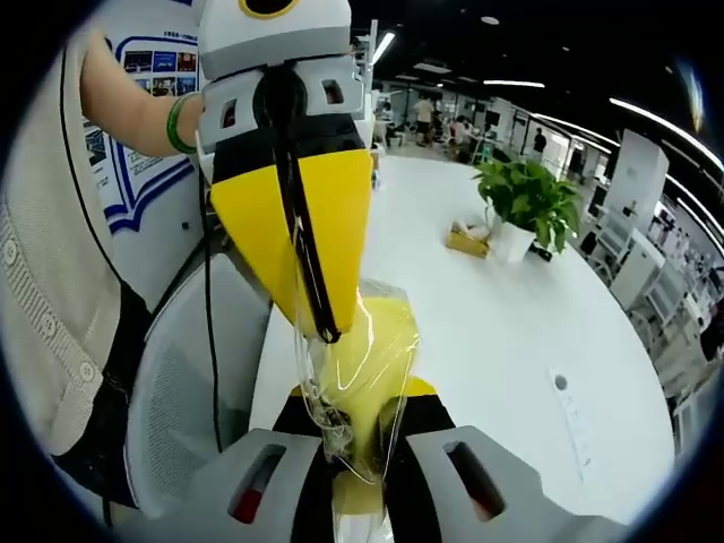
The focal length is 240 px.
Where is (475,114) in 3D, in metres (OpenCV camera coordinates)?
(2.722, -3.721, 4.470)

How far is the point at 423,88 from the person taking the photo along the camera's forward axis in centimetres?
449.4

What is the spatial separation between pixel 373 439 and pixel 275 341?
389 mm

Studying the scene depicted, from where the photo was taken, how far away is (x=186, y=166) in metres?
1.457

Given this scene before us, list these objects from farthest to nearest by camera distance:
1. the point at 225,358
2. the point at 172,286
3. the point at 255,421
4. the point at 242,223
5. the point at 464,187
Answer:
the point at 172,286, the point at 464,187, the point at 225,358, the point at 255,421, the point at 242,223

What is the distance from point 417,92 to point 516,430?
20.879ft

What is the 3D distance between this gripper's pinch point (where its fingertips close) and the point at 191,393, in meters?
0.328

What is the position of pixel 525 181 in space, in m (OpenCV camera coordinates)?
(0.431, -0.230, 0.500)

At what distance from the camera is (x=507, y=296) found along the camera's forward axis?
0.537 meters

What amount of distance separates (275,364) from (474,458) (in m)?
0.395

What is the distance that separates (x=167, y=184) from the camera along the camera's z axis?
1.262 metres

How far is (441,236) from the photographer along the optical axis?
2.431ft

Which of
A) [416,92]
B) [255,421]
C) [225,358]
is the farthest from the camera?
[416,92]

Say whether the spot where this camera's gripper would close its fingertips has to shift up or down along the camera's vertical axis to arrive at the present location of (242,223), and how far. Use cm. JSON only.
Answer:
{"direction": "up", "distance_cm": 6.8}

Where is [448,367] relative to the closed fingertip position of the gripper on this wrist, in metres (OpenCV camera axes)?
(0.143, 0.126, 0.261)

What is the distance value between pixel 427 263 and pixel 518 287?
0.279m

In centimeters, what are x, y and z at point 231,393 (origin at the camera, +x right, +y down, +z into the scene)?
(-22.6, 21.5, 32.1)

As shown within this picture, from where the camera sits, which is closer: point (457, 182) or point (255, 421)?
point (255, 421)

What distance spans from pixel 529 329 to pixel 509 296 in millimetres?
112

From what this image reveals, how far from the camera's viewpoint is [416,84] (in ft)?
14.635

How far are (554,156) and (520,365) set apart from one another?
6456 mm

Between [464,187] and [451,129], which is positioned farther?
[451,129]

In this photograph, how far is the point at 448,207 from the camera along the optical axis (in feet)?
3.090

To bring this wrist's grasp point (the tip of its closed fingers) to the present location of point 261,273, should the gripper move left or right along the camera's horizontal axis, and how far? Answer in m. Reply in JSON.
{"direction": "left", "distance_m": 0.040}

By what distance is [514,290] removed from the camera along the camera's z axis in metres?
0.560

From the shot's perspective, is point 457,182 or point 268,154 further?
point 457,182

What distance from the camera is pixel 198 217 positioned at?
1756mm
